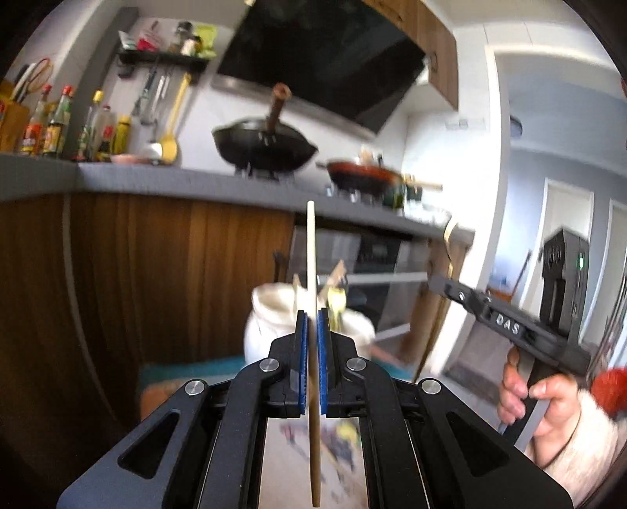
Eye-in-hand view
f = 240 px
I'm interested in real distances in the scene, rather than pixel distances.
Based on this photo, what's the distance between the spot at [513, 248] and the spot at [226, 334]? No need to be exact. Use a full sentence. The actual distance between the spot at [513, 248] and the spot at [226, 334] is close to 142 in.
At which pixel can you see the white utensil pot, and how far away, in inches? [270, 313], 9 in
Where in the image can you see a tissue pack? This photo doesn't show any tissue pack.
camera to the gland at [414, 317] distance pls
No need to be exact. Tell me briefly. The camera can't see the gland from here.
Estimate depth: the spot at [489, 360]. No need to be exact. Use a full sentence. The camera is separated from the spot at [489, 360] by 56 in.
